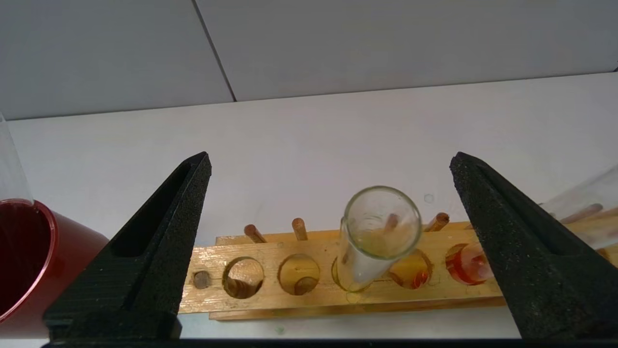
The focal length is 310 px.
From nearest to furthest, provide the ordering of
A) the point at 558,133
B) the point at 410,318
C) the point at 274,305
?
the point at 274,305
the point at 410,318
the point at 558,133

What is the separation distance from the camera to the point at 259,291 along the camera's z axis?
16.8cm

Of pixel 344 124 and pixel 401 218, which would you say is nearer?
pixel 401 218

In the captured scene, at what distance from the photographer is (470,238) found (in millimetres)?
174

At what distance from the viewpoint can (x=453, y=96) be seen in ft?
1.096

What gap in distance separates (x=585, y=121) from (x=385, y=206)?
13.71 inches

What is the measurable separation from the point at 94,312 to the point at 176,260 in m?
0.028

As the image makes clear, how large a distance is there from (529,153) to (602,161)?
0.201 ft

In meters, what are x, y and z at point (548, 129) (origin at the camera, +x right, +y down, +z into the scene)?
(0.240, -0.041, 0.305)

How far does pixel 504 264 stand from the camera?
0.293ft

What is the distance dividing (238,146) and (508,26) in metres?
0.278

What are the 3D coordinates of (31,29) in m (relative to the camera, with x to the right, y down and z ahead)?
(-0.230, -0.119, 0.259)

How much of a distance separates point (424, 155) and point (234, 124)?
0.650 ft

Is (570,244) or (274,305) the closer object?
(570,244)

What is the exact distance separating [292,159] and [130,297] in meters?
0.249

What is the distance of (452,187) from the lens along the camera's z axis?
28.3cm

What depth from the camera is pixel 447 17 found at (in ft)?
0.877

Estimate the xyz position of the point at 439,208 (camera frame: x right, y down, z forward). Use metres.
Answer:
(0.118, 0.033, 0.274)

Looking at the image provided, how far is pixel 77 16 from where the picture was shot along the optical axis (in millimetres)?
250

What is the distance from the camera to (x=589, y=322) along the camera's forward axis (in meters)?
0.061

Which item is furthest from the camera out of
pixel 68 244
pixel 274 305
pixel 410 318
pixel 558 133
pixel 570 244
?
pixel 558 133

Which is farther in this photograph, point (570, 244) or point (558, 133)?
point (558, 133)

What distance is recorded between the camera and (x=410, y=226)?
0.076m
